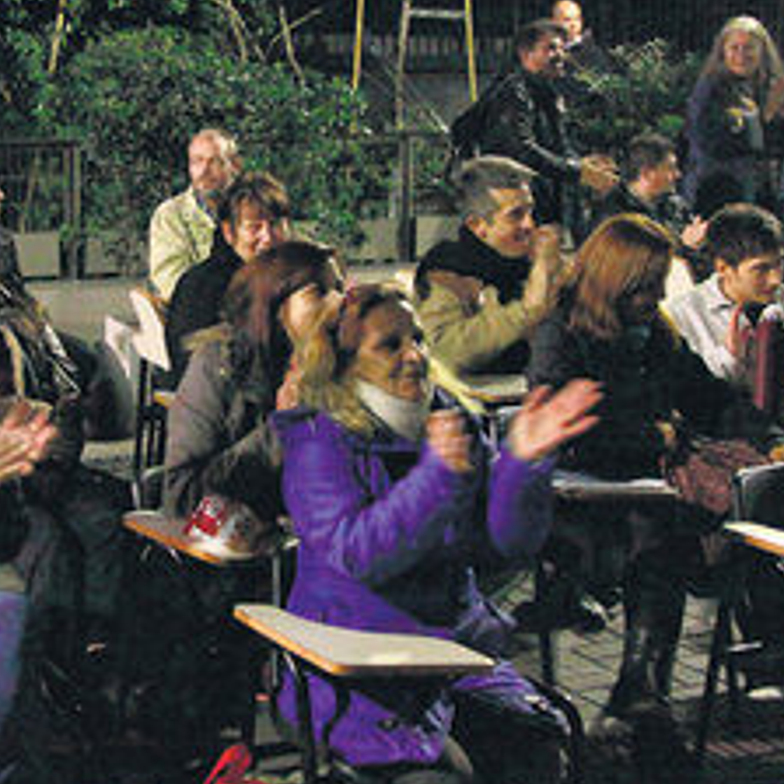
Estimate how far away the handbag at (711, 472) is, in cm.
550.8
